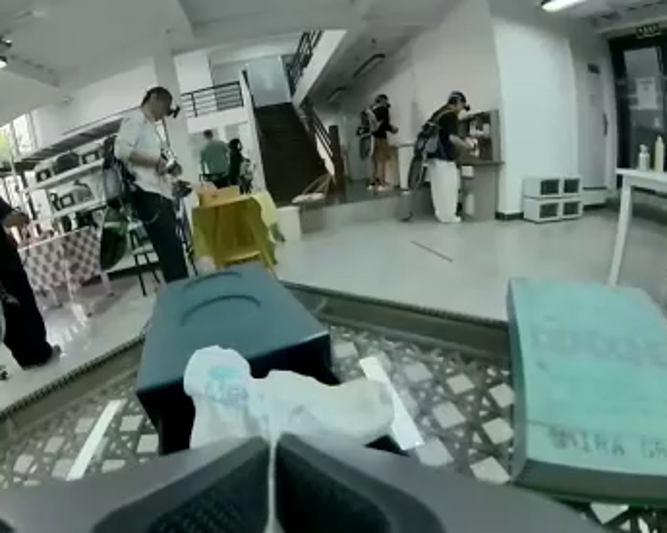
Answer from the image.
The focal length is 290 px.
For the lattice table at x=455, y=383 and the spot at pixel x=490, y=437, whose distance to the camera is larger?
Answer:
the lattice table at x=455, y=383
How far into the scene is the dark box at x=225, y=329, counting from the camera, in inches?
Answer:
roughly 9 inches
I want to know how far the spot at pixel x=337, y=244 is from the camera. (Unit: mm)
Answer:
roughly 3291 millimeters
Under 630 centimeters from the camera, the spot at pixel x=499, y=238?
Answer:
yes
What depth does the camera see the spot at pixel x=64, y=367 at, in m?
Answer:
roughly 1.31 meters
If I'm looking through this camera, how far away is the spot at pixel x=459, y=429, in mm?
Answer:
roughly 220 millimeters
